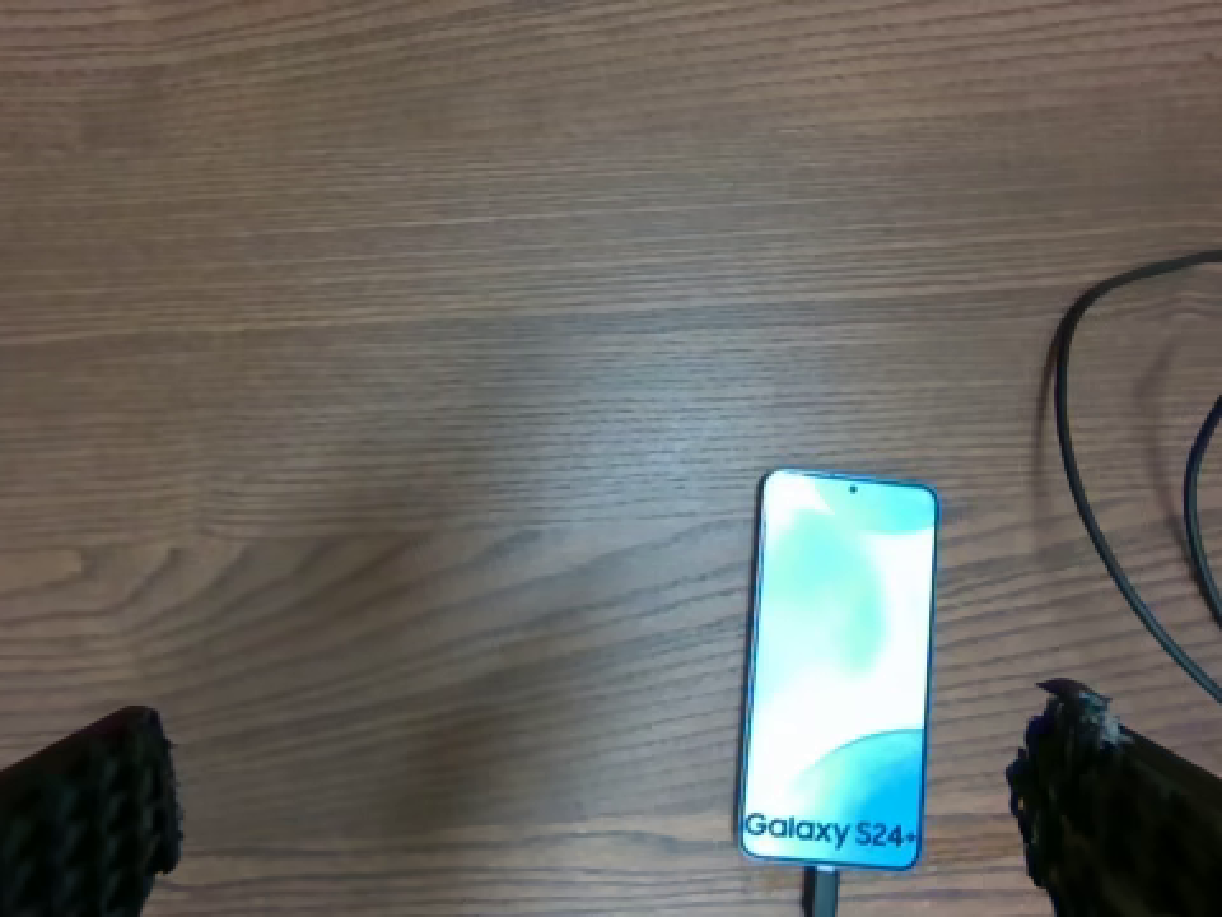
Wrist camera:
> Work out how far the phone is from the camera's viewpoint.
about 34.0 centimetres
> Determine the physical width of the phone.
about 7.6 centimetres
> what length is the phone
about 15.7 centimetres
